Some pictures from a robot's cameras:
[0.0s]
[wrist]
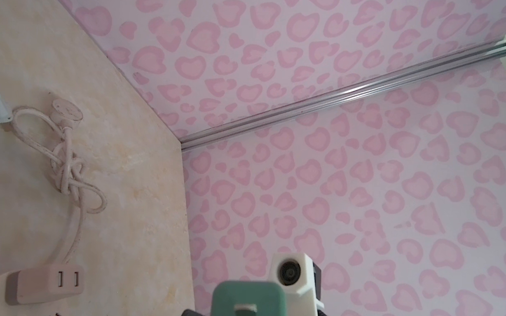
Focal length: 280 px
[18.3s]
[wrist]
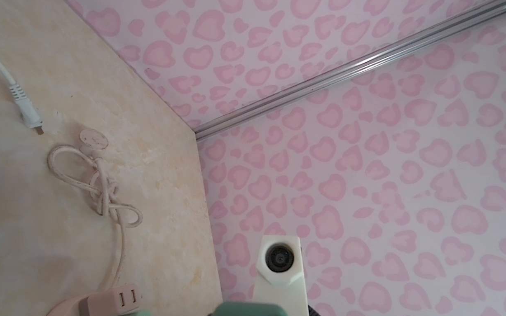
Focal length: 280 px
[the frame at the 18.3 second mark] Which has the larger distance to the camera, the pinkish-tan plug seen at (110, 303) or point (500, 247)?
Point (500, 247).
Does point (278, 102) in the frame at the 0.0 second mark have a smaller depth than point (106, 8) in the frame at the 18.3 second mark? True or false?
False.
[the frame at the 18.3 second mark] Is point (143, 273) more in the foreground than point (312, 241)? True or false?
True.
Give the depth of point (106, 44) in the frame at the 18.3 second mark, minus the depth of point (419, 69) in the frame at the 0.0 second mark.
-0.252 meters.
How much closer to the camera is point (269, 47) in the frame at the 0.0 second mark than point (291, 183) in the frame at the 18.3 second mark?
0.112 meters.
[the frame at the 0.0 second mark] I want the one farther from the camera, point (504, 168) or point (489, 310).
Point (504, 168).
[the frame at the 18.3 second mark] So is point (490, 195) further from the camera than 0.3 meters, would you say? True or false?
True.
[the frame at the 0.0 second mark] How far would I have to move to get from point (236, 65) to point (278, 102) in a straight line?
0.189 meters.
